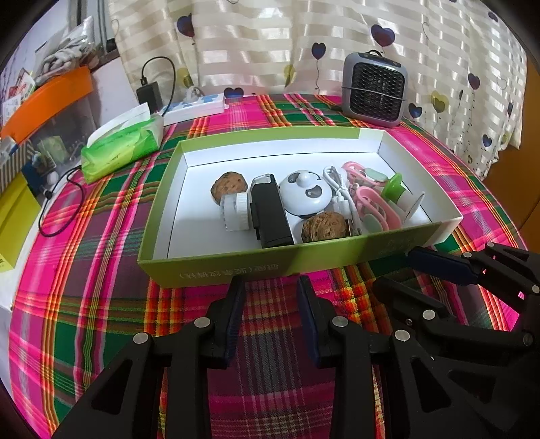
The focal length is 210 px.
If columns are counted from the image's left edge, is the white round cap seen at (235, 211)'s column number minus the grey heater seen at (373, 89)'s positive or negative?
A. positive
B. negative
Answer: B. negative
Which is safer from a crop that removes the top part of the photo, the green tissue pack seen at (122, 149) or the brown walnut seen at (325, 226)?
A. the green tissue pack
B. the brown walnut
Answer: B. the brown walnut
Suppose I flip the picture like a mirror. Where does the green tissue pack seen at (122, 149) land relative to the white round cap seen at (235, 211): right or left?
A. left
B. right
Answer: B. right
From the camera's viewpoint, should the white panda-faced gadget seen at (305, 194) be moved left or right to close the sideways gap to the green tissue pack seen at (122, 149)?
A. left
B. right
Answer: A. left
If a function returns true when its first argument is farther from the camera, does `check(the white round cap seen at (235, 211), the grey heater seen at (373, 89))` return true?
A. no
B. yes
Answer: A. no
